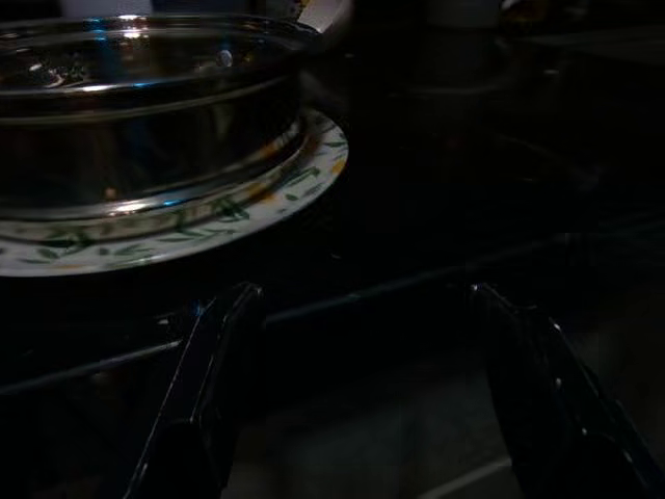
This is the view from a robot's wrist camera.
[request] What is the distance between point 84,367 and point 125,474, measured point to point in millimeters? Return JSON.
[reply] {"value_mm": 79}
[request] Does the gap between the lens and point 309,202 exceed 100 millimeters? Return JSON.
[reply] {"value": true}
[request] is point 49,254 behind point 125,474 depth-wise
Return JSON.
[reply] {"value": true}
